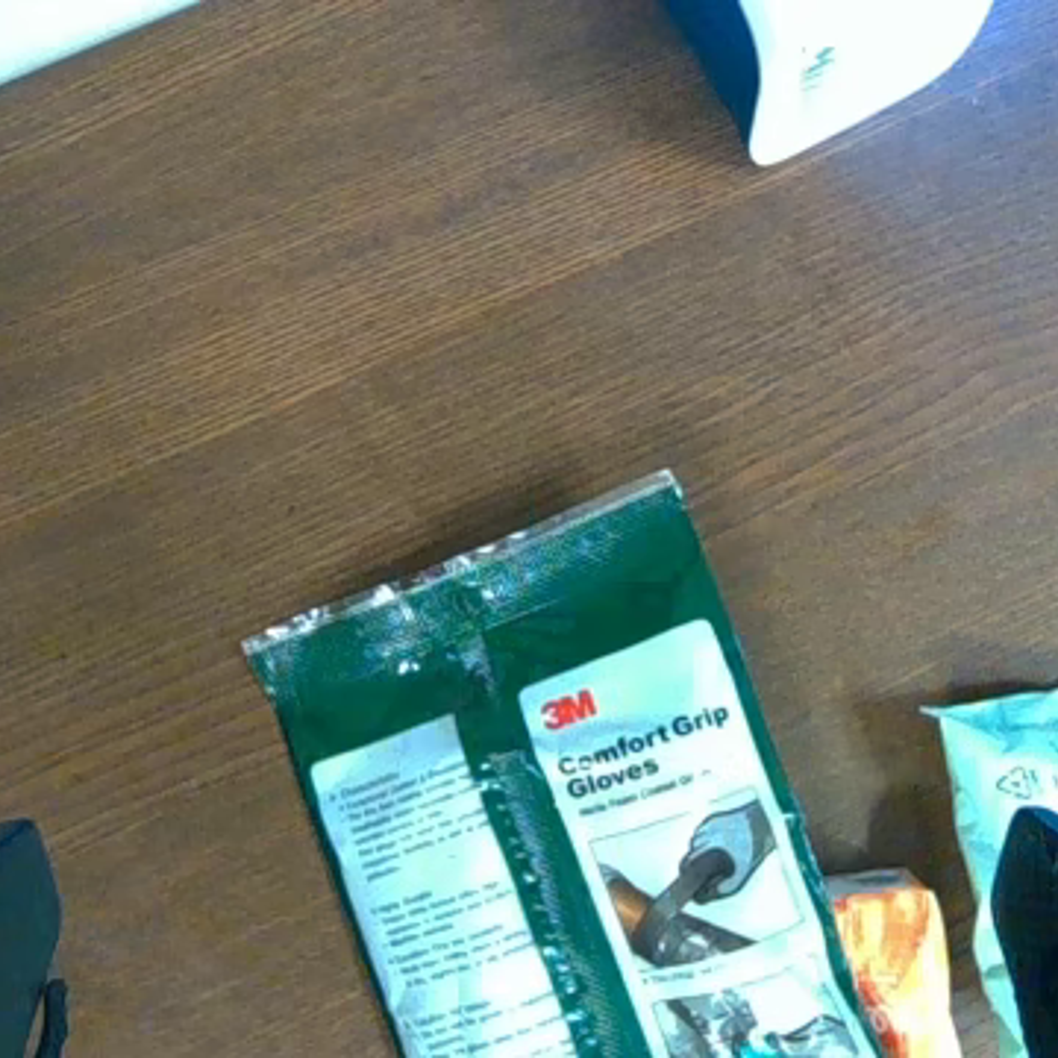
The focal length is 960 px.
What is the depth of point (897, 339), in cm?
31.9
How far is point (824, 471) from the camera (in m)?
0.313
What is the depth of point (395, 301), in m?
0.320
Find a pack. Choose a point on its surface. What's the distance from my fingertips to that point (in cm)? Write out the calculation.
Where the fingertips would meet: pixel (522, 869), depth ≈ 9.5 cm
Pack: pixel (559, 821), depth ≈ 27.1 cm
Ahead = object depth − fingertip depth = 27.1 − 9.5 = 17.6 cm
Right of the fingertips ≈ 0.9 cm
Down from the fingertips ≈ 4.9 cm
Straight-line distance = √(ahead² + right² + down²) = √(17.6² + 0.9² + 4.9²) = 18.3 cm
